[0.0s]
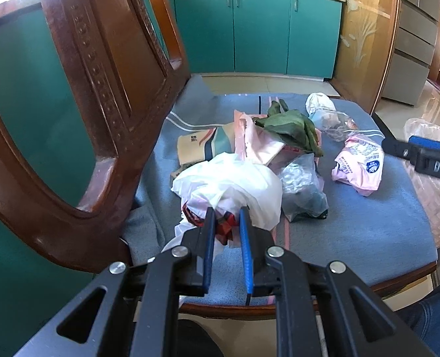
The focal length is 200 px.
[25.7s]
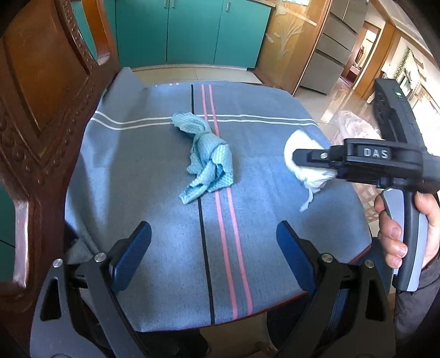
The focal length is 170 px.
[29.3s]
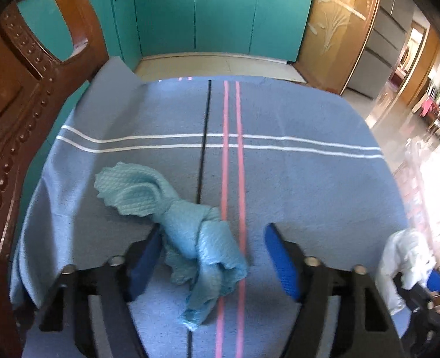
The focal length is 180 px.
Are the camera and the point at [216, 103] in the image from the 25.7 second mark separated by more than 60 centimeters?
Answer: Nope
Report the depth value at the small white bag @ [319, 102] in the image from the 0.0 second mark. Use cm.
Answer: 31.0 centimeters
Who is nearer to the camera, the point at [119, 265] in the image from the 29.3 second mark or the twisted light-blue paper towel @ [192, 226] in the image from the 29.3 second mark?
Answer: The point at [119, 265] in the image from the 29.3 second mark
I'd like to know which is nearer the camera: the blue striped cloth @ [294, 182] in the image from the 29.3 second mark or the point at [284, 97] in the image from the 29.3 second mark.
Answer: The blue striped cloth @ [294, 182] in the image from the 29.3 second mark
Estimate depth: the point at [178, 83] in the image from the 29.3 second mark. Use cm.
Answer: 20.2 centimeters
